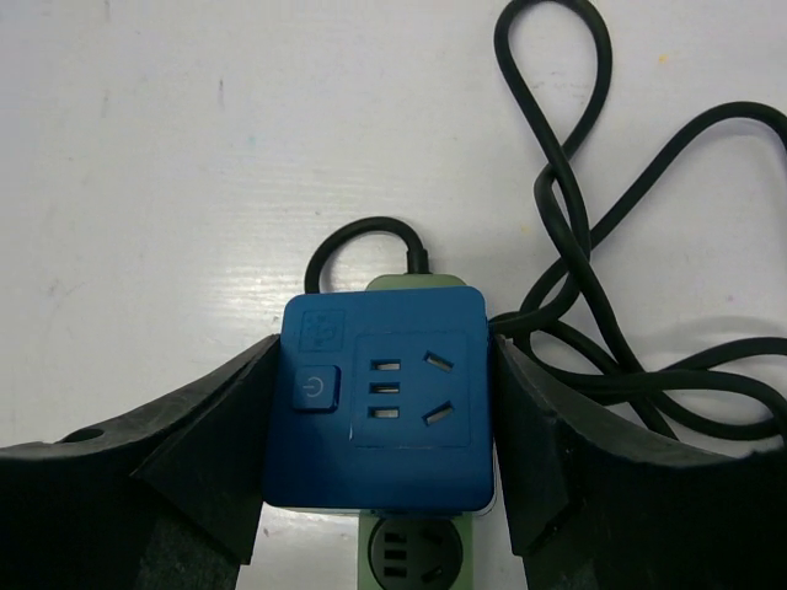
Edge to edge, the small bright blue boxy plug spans 54 millimeters.
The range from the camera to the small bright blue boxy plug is 119 millimeters.
